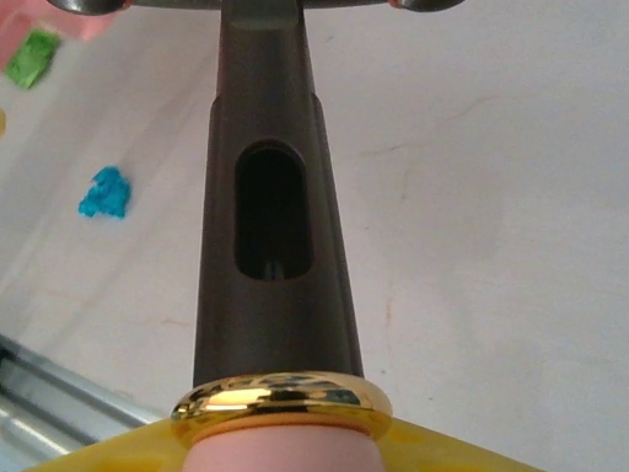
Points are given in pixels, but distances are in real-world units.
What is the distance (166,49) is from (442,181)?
0.271 meters

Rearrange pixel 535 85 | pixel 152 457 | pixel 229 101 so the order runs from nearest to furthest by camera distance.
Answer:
pixel 152 457
pixel 229 101
pixel 535 85

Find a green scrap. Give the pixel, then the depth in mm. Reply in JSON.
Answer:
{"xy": [35, 57], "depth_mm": 469}

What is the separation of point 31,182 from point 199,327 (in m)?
0.461

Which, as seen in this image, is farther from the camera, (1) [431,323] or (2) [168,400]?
(2) [168,400]

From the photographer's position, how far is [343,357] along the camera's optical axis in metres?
0.066

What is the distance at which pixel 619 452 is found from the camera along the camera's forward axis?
0.798 feet

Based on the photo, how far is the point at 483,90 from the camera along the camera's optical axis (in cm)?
31.2

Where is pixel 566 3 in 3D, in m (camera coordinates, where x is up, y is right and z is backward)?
(0.140, 0.152, -0.306)

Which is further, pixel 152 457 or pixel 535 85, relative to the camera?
pixel 535 85

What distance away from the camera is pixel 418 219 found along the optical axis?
1.009 feet

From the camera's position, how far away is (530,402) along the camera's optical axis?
262 mm

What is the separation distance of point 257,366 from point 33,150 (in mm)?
488

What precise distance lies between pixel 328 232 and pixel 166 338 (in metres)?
0.310

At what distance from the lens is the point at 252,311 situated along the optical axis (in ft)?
0.219

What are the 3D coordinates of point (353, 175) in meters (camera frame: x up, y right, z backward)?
(0.041, 0.026, -0.330)

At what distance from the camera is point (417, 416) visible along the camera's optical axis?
0.920 ft

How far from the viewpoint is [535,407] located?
0.261 metres
